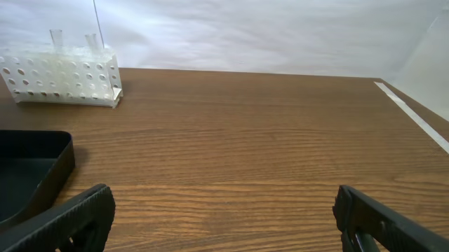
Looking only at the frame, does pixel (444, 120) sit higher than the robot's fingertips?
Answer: Yes.
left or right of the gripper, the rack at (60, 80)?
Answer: I'd say left.
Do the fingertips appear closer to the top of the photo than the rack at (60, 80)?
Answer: No.
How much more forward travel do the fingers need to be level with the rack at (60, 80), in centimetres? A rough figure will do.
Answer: 29 centimetres from the fingertips.
